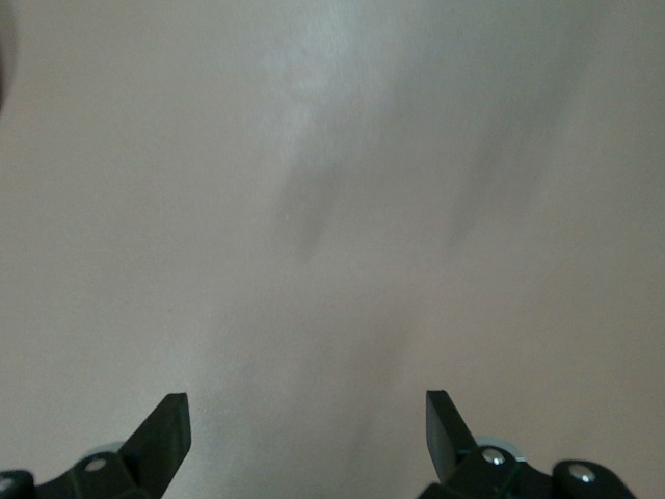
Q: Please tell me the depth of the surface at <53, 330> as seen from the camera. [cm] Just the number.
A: 26.7
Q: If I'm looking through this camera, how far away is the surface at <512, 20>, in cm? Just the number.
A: 26.4
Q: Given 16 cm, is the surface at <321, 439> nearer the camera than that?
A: No.
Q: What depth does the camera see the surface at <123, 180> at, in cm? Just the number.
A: 26.0
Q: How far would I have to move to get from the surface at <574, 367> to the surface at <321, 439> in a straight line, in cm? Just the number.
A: 18.7
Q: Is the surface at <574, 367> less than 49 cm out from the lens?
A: Yes.
